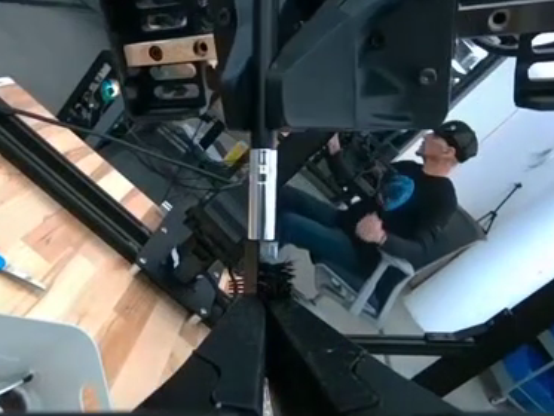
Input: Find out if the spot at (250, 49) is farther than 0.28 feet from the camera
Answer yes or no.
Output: Yes.
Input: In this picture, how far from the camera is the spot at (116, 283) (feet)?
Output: Roughly 1.9 feet from the viewpoint.
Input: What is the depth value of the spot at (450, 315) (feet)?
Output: Close to 14.4 feet.
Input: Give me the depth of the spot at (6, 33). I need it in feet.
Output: The spot at (6, 33) sits about 9.9 feet away.
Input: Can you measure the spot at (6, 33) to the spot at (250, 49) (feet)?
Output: Around 11.7 feet.
